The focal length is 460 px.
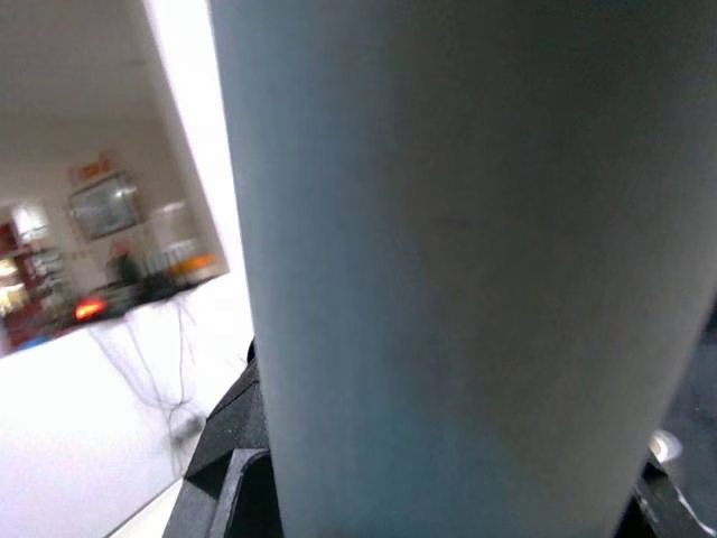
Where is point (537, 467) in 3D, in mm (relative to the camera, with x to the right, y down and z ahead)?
(21, 24, 53)

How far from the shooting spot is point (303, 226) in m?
0.046

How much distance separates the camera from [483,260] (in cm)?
4.2

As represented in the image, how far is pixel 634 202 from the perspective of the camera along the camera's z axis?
0.041m

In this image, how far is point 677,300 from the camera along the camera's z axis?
4.8cm

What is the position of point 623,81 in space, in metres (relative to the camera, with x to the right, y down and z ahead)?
(0.022, -0.015, 0.037)

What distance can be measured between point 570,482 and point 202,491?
0.161 feet

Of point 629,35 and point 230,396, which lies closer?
point 629,35

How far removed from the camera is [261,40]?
0.042 meters

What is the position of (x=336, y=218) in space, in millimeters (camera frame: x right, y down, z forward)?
(-2, -4, 44)

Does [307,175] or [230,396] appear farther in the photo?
[230,396]

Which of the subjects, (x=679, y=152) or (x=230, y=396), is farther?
(x=230, y=396)

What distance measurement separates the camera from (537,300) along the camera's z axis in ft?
0.144

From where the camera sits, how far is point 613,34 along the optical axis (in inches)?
1.41

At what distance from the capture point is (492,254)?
42mm

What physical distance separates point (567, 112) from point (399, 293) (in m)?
0.022

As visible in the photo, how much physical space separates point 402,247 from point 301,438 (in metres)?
0.031

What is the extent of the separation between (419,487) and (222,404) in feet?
0.127

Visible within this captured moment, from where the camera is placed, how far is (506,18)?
1.40 inches

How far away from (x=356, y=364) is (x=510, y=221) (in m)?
0.022

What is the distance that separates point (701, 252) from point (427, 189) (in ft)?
0.098
